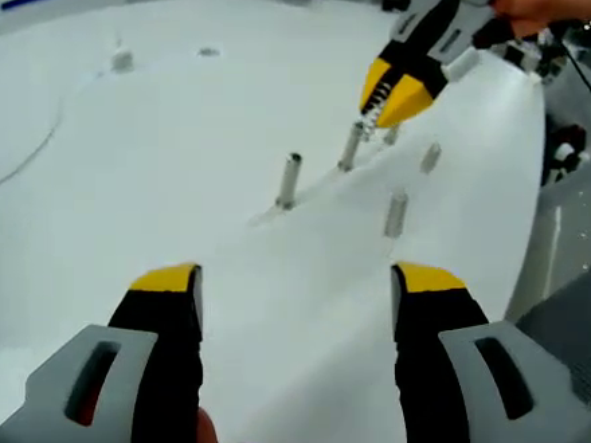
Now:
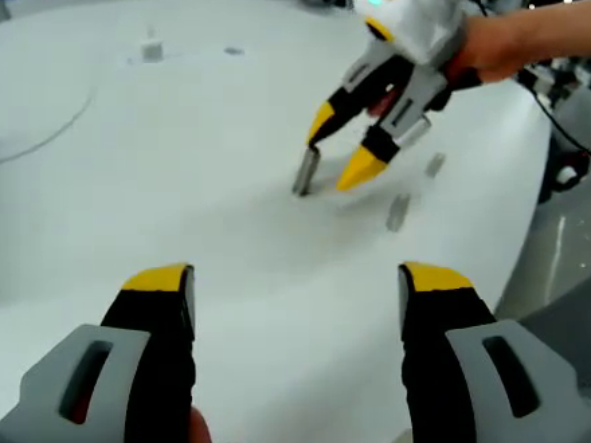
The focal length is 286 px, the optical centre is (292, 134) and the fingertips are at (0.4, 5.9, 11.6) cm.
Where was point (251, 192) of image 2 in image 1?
[235, 207]
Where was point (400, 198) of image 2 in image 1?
[397, 198]
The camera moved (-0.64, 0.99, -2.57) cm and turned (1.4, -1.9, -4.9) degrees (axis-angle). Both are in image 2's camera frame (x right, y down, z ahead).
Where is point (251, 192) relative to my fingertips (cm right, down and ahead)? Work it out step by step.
Same point in image 1: (235, 207)
Lens distortion: small
With the camera's turn undone = (235, 207) rotated by (-1.4, 1.9, 4.9) degrees = (238, 209)
Parallax in y = 209 - 192 = 17 px
Pixels from centre = 209 - 134 = 75 px
Depth = (focal length * move down - pixels from centre * move ahead) / parallax = (286 * 0.99 - 75 * (-2.57)) / 17 = (283.14 - (-192.75)) / 17 = 475.89 / 17 = 28.0 cm
Right of the camera = (x - centre x) * depth / focal length = (251 - 292) * 28.0 / 286 = -4.0 cm
Down from the camera = (y - centre y) * depth / focal length = (192 - 134) * 28.0 / 286 = 5.7 cm
Offset = (right, down, depth) - fingertips = (-4.0, 5.7, 28.0) - (0.4, 5.9, 11.6) = (-4.4, -0.2, 16.4) cm
Between the fingers? no
